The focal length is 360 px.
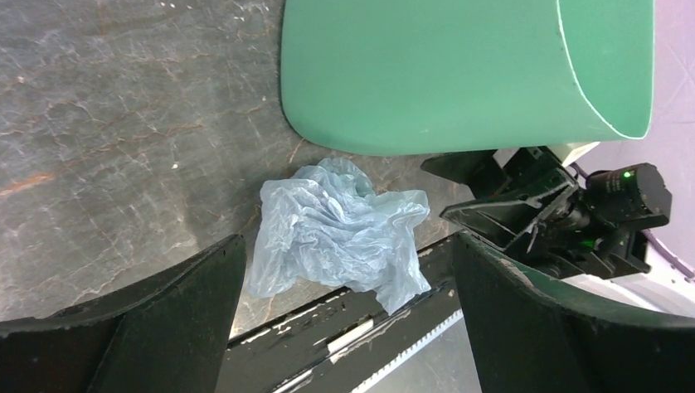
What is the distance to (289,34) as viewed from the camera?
1.102 ft

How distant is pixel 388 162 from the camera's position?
457 mm

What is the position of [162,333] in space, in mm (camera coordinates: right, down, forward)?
(-44, 32, 84)

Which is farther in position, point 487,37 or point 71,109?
point 71,109

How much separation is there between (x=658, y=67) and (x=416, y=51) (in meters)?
0.667

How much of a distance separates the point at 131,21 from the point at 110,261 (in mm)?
183

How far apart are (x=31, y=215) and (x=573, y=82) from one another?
328 mm

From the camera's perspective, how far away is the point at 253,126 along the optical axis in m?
0.338

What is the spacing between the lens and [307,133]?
0.353 metres

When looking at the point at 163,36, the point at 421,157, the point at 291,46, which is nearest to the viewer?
the point at 163,36

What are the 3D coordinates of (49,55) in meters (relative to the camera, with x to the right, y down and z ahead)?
(-0.203, -0.096, 0.243)

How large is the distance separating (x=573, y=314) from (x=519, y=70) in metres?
0.143

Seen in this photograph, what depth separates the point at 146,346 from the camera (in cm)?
7.7

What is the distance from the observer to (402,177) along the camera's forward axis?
0.473 meters

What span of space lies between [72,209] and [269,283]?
147mm

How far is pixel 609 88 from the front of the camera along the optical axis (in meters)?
0.291

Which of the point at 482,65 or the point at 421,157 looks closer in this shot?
the point at 482,65

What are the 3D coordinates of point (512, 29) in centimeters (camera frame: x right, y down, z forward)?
(7.8, -7.9, 16.7)

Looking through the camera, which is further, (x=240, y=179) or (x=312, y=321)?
(x=312, y=321)

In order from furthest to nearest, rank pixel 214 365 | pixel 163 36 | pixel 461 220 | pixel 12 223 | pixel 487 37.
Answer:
pixel 461 220, pixel 163 36, pixel 12 223, pixel 487 37, pixel 214 365

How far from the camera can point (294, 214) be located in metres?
0.259

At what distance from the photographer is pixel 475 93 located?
0.201 metres

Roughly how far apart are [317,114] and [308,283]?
0.175 metres
